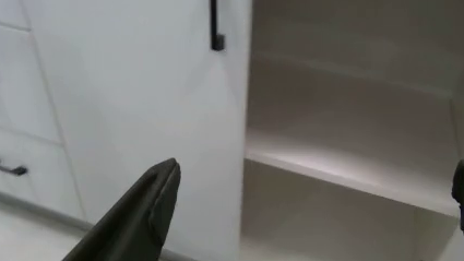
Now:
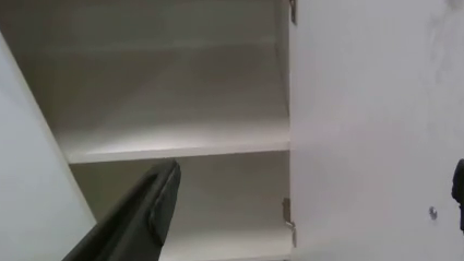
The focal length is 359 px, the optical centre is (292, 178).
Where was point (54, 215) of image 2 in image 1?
[210, 197]
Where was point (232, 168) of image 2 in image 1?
[364, 206]
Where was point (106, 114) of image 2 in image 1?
[284, 121]
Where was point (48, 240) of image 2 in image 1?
[193, 216]
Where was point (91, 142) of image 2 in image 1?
[269, 145]
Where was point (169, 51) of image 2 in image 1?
[346, 78]
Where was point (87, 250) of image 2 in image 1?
on the gripper
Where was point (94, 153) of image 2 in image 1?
[272, 157]
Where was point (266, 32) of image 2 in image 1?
[447, 85]
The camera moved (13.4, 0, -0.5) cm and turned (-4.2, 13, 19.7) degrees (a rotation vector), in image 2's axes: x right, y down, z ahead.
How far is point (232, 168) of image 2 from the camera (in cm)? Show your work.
Match in image 1: (364, 206)
Lens distortion: small
Without the rotation = (364, 206) rotated by (4.2, -13, -19.7) degrees = (284, 168)
Disparity in x = 284 - 232 = 52 px
Pixels from centre = 284 - 292 = -8 px
Depth = (focal length * move right - pixels from centre * move ahead) / disparity = (359 * 13.4 - (-8) * (-0.5)) / 52 = (4810.6 - 4) / 52 = 4806.6 / 52 = 92.4 cm
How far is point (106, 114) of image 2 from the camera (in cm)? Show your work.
Match in image 1: (284, 121)
Lens distortion: small
Without the rotation = (284, 121) rotated by (4.2, -13, -19.7) degrees = (177, 112)
Disparity in x = 177 - 106 = 71 px
Pixels from centre = 177 - 292 = -115 px
Depth = (focal length * move right - pixels from centre * move ahead) / disparity = (359 * 13.4 - (-115) * (-0.5)) / 71 = (4810.6 - 57.5) / 71 = 4753.1 / 71 = 66.9 cm
